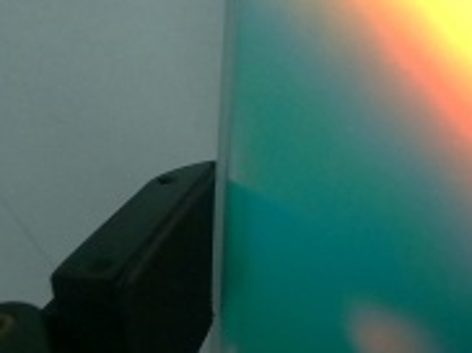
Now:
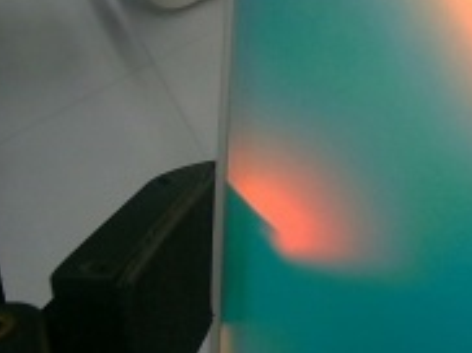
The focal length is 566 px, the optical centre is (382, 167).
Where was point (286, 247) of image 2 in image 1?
moved
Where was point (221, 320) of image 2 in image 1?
on the gripper
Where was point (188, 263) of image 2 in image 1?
on the gripper
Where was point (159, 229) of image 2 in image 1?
on the gripper
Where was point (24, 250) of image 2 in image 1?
out of view
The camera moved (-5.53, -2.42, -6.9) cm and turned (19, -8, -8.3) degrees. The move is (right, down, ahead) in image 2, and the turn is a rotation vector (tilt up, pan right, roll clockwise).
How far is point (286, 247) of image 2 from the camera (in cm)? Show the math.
In image 1: it moved, so can't triangulate
Estimated depth ≈ 8.1 cm
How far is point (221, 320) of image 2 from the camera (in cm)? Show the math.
In image 1: it moves with the camera, so can't triangulate
Estimated depth ≈ 8.2 cm
